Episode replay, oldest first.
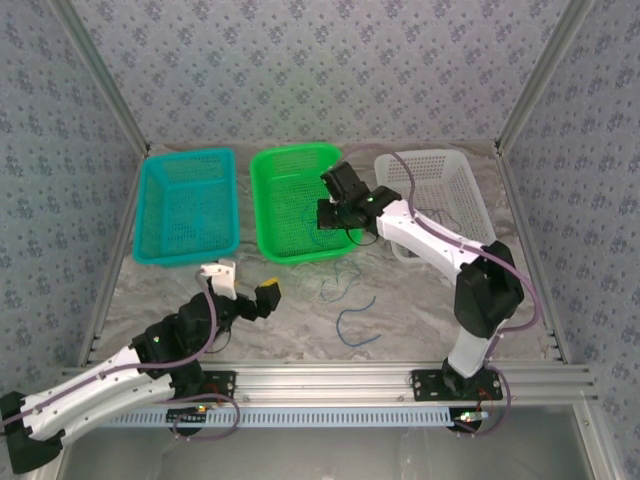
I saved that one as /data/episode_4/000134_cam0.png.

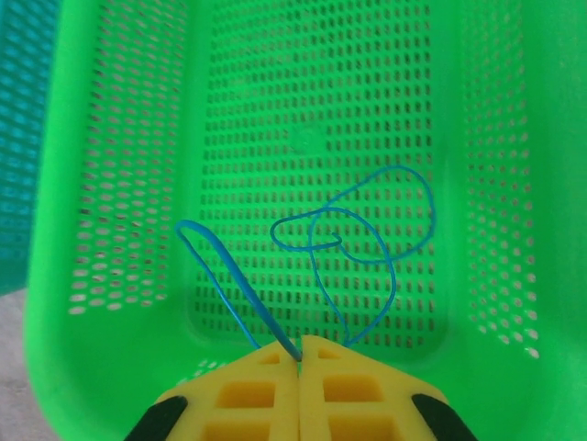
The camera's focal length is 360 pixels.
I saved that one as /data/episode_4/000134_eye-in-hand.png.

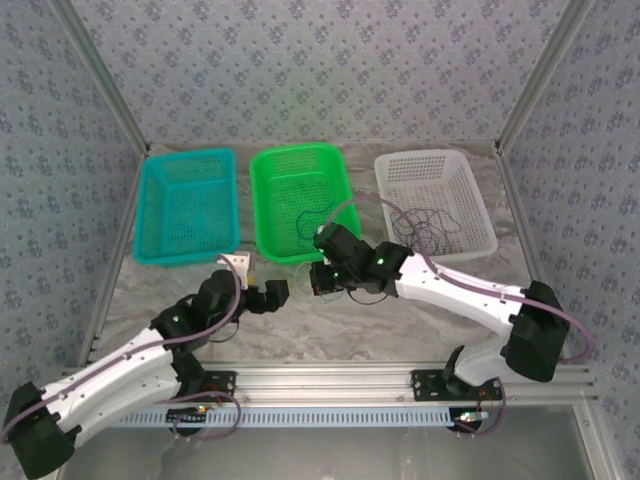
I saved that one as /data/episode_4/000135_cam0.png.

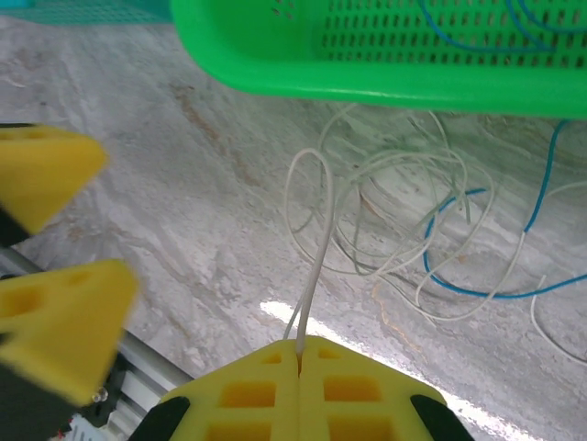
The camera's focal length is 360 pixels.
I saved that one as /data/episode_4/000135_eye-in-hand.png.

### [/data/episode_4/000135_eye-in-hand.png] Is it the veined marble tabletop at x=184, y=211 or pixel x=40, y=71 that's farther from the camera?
pixel x=40, y=71

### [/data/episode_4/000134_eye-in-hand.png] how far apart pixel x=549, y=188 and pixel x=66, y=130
approx. 0.241 meters

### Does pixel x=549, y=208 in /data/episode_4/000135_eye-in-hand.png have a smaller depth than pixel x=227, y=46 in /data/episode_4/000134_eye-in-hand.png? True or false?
true

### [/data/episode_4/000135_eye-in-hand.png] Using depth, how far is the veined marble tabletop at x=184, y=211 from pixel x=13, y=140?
approx. 0.137 meters

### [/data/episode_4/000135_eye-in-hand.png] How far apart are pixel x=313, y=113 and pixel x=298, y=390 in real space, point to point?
approx. 0.211 meters

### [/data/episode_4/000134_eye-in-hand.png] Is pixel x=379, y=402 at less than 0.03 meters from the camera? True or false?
false

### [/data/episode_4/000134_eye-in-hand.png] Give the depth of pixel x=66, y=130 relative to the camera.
approx. 0.205 meters

